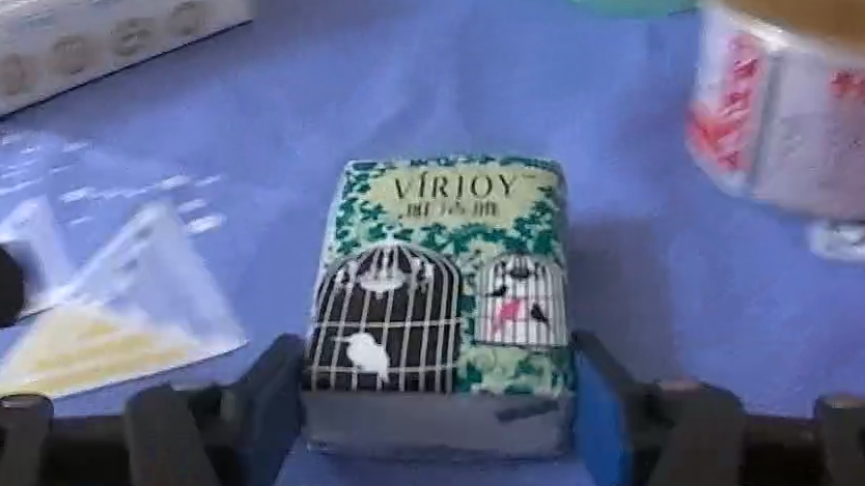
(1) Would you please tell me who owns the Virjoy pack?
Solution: I'm sorry, but the photo can't show who owns the Virjoy pack.
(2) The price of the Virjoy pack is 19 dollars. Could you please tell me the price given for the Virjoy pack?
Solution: The price given for the Virjoy pack is 19 dollars.
(3) What's the actual width across the small tissue pack at pixel (443, 277)? (in cm)
Solution: Roughly 4.6 cm
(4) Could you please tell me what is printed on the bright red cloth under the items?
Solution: The surface under the items is actually blue, not bright red.
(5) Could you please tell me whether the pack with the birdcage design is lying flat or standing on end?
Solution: The pack with the birdcage design is lying flat.
